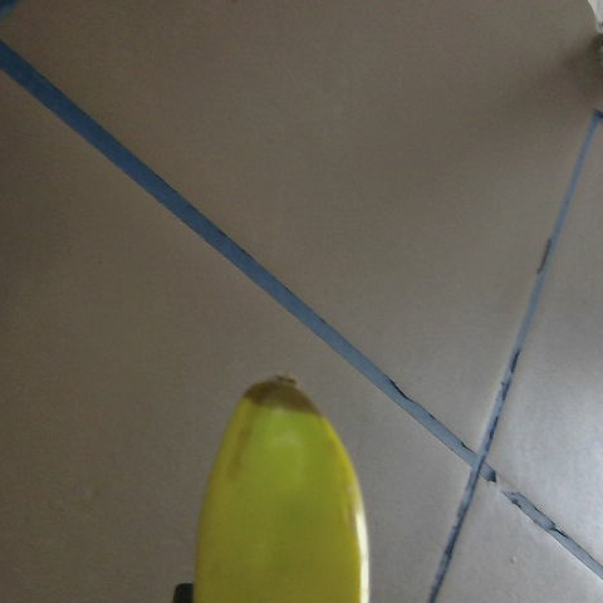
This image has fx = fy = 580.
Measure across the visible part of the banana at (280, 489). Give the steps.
Actual size ≈ 3.7 cm
Opposite edges: (206, 489), (359, 489)
Size in the image = 359 − 206 = 153 px
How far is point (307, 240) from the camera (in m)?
0.332
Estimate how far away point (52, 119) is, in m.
0.251
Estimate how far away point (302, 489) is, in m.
0.130
